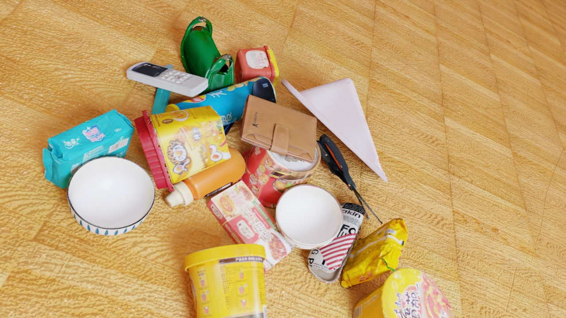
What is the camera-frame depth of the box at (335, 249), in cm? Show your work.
Opposite edges: (353, 203), (318, 279)
True size across the line of sight ≈ 15.4 cm
Apparent size = √((353 - 318)² + (279 - 203)²) = 84 px
Focal length ≈ 410 px
Depth = focal length × true size / apparent size = 410 × 15.4 / 84 = 75.2 cm
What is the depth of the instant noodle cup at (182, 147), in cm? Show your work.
Opposite edges: (143, 152), (223, 126)
True size across the line of sight ≈ 13.3 cm
Apparent size = √((223 - 143)² + (152 - 126)²) = 84 px
Depth = focal length × true size / apparent size = 410 × 13.3 / 84 = 64.9 cm
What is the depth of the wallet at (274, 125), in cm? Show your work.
Opposite edges: (243, 116), (316, 142)
True size across the line of sight ≈ 13.2 cm
Apparent size = √((316 - 243)² + (142 - 116)²) = 77 px
Depth = focal length × true size / apparent size = 410 × 13.2 / 77 = 70.3 cm
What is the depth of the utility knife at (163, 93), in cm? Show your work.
Opposite edges: (169, 64), (158, 113)
True size across the line of sight ≈ 9.8 cm
Apparent size = √((169 - 158)² + (113 - 64)²) = 50 px
Depth = focal length × true size / apparent size = 410 × 9.8 / 50 = 80.4 cm
